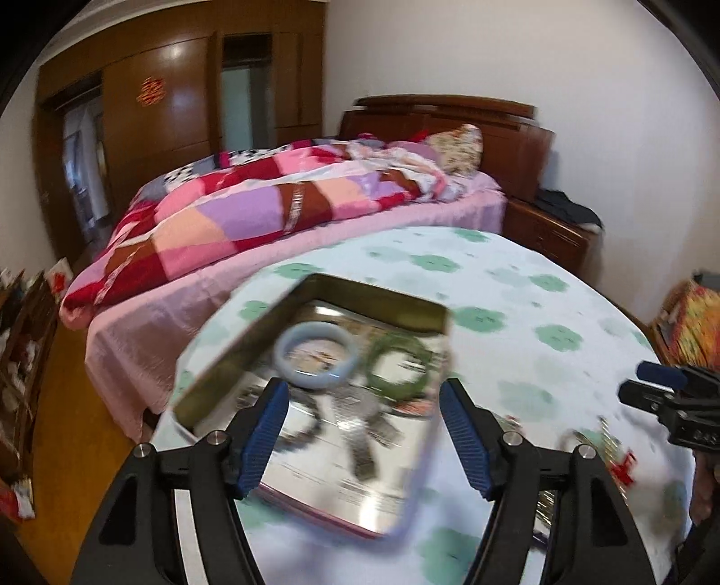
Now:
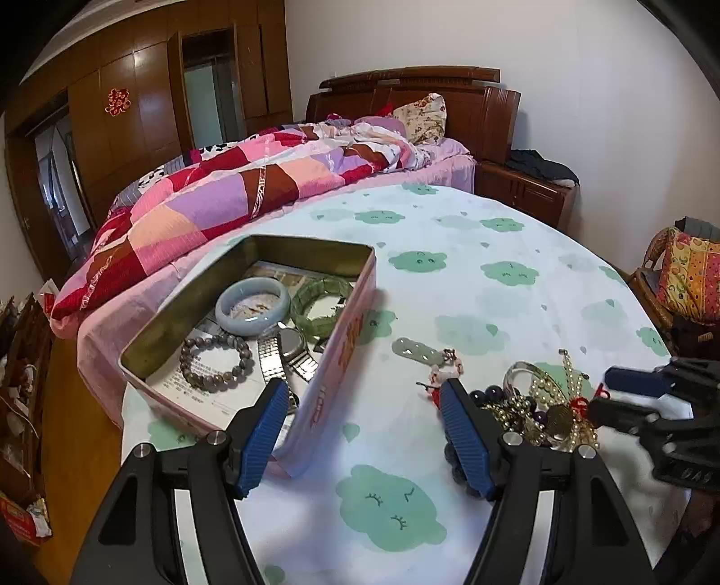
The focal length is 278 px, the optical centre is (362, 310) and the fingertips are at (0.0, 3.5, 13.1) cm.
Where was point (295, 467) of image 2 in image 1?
[381, 530]
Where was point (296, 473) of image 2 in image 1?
[383, 539]
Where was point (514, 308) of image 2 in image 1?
[563, 374]
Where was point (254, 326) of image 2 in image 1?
[323, 381]
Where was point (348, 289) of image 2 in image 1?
[420, 347]
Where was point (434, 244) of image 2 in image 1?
[490, 300]
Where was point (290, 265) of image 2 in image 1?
[352, 310]
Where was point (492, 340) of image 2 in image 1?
[547, 408]
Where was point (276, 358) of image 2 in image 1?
[356, 423]
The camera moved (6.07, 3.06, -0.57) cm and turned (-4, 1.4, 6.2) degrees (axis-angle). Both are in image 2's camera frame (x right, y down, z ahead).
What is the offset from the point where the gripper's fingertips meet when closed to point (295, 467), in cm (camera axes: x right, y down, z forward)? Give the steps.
Match in image 1: (381, 530)
Lens distortion: too large to triangulate
Depth by eye: about 13.2 cm
Right of the camera: about -3.7 cm
Down from the camera: about 8.7 cm
From the fingertips = (right, down, depth) - fingertips = (-3.7, 8.7, 13.2) - (0.0, 3.5, 13.1) = (-3.7, 5.2, 0.1) cm
Would closing now pinch that exact spot? no
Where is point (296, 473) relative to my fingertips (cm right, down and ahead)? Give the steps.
Match in image 1: (383, 539)
Lens distortion: too large to triangulate
Depth by eye: about 13.7 cm
Right of the camera: about -3.8 cm
Down from the camera: about 9.4 cm
From the fingertips = (right, down, depth) - fingertips = (-3.8, 9.4, 13.7) - (0.0, 3.5, 13.1) = (-3.8, 5.9, 0.6) cm
Would closing now pinch that exact spot? no
